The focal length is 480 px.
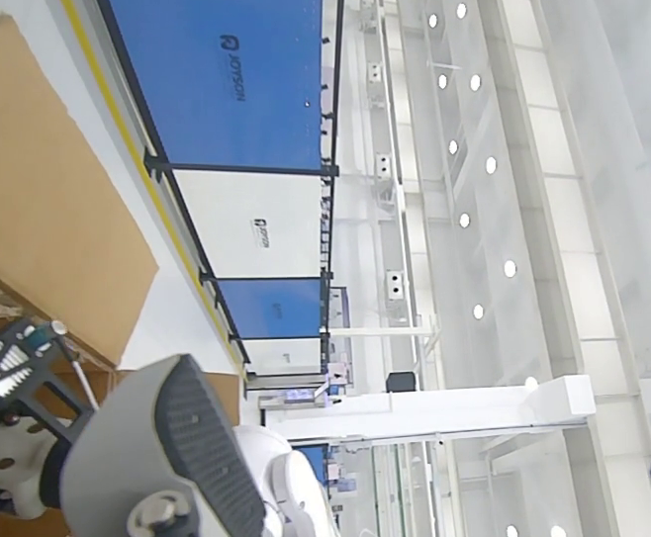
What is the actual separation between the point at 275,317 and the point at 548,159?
388.3 cm

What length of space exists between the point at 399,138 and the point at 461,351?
3.844m

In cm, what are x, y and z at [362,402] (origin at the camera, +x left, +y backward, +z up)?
(-46.4, -620.6, -175.6)

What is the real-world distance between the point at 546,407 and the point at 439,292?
315.5 cm

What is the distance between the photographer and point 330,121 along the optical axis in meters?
2.919

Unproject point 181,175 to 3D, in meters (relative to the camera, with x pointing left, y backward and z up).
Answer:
(0.832, -3.228, 0.531)

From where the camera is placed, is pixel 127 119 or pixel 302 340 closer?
pixel 127 119

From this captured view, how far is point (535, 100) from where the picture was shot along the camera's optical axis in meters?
6.208

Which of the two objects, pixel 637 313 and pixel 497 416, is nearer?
pixel 637 313

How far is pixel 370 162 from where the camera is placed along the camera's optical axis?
8226mm

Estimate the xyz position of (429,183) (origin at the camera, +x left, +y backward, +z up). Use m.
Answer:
(-1.803, -8.445, 1.478)

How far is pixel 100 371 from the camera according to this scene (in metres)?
0.519

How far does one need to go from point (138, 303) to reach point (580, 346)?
17.331 ft

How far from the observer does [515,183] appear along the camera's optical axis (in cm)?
647.2

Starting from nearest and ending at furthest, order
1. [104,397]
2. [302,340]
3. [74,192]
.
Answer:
[74,192], [104,397], [302,340]

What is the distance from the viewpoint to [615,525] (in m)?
3.930

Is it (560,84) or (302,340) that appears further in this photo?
(560,84)

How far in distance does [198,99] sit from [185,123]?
17.7cm

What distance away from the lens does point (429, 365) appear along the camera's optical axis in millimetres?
7377

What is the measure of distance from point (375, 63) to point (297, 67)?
674.9 cm

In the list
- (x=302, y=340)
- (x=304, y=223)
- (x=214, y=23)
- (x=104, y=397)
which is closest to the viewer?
(x=104, y=397)

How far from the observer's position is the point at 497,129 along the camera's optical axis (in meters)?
7.052

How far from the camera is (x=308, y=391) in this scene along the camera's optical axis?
250.07 inches
